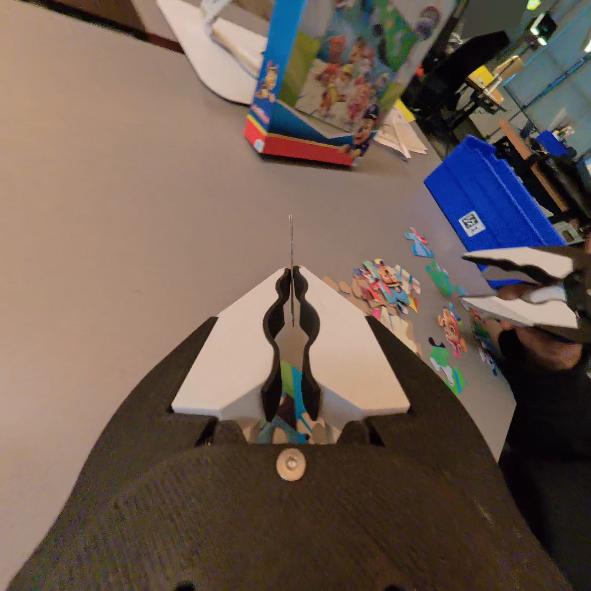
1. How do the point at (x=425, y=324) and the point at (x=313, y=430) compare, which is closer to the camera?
the point at (x=313, y=430)
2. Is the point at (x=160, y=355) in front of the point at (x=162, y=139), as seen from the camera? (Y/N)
Y
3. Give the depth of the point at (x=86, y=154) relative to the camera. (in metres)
0.182 m
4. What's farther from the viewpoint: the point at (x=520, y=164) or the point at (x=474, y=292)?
the point at (x=520, y=164)
